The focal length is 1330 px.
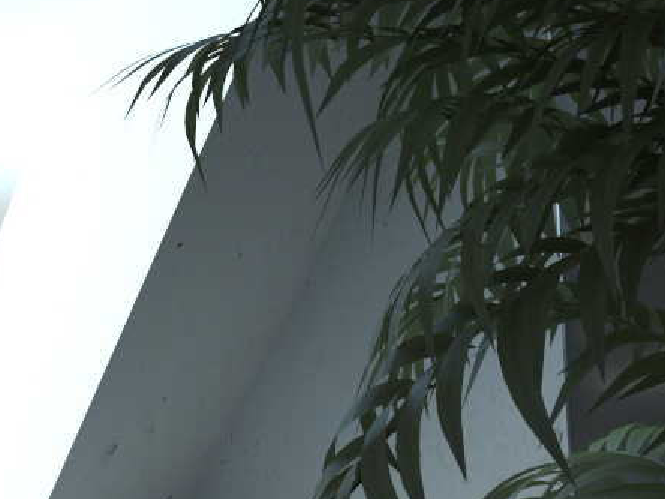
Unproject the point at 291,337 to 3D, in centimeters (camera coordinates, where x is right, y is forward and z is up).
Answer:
(-8, 252, -17)

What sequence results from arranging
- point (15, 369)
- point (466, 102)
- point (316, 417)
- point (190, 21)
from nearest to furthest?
point (466, 102) → point (190, 21) → point (15, 369) → point (316, 417)

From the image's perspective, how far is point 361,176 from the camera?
94.2 inches

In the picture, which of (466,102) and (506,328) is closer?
(506,328)

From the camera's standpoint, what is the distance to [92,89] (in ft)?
7.10

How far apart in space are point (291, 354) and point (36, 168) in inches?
23.5

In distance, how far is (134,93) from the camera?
6.91ft

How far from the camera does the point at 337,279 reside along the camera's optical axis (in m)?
2.44

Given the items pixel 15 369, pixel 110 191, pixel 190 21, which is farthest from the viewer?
pixel 15 369

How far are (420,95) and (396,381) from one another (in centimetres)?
23

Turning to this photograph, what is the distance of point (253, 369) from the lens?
256 cm

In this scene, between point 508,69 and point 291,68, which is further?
point 291,68

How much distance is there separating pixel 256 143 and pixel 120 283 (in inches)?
12.5

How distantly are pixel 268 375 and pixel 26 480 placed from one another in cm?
50

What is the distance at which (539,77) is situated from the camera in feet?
2.35

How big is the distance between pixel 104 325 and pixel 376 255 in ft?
1.67

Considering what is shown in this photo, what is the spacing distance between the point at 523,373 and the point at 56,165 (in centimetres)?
172

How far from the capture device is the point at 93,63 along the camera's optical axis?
7.08 feet

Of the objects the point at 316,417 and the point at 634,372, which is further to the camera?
the point at 316,417

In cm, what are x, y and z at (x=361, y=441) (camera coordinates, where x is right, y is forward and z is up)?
(1, 65, -9)

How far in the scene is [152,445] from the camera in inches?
96.5

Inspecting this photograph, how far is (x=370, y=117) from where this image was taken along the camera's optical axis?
232cm

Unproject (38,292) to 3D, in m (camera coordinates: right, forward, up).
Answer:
(-0.50, 2.28, -0.08)
